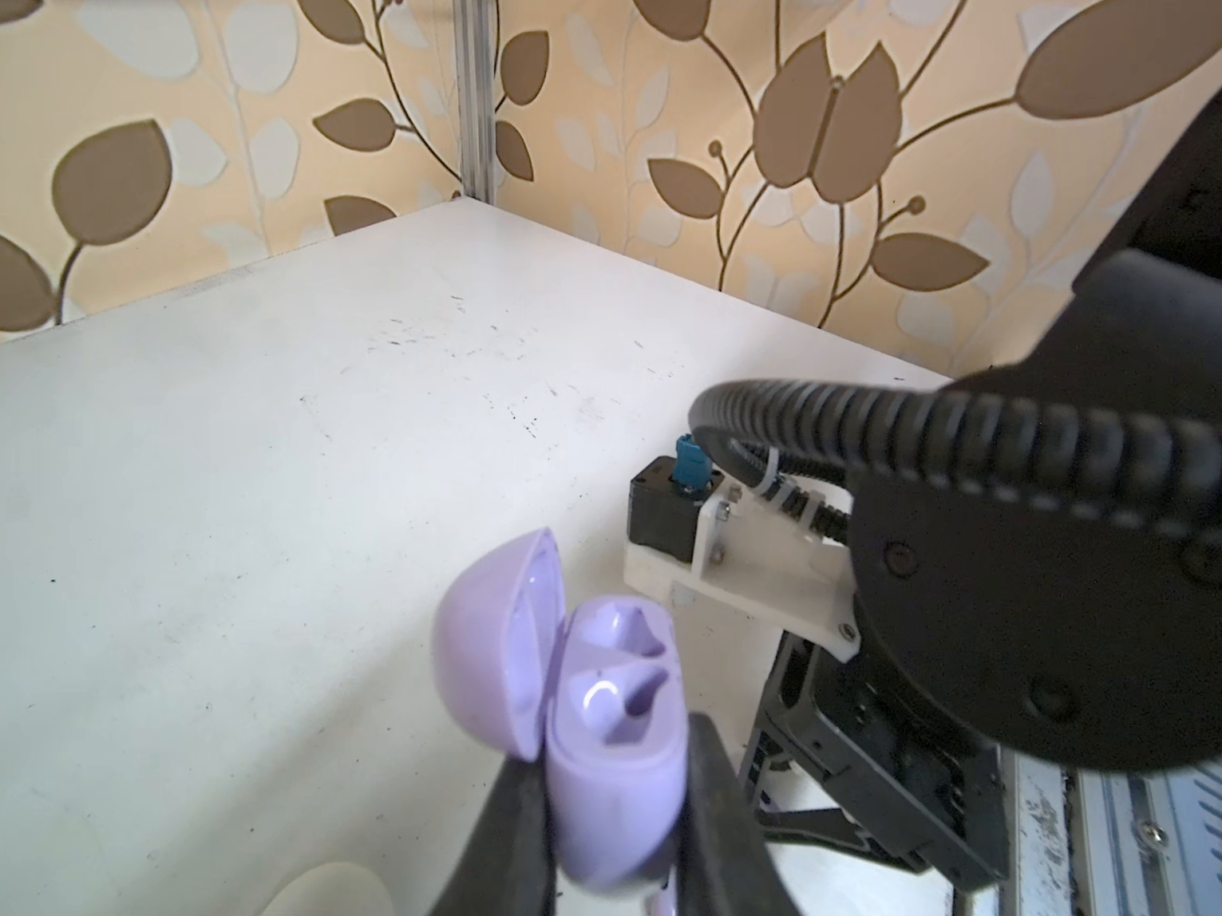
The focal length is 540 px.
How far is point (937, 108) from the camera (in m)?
0.514
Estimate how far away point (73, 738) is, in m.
0.234
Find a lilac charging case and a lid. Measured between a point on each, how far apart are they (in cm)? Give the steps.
Lilac charging case: at (573, 688), depth ~ 8.0 cm
Lid: at (499, 617), depth ~ 8.1 cm
Gap across the image ~ 1.5 cm
Depth gap = 8.1 - 8.0 = 0.1 cm
Total distance = sqrt(gap across the image**2 + depth gap**2) = sqrt(1.5**2 + 0.1**2) = 1.5 cm
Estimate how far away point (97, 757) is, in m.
0.230
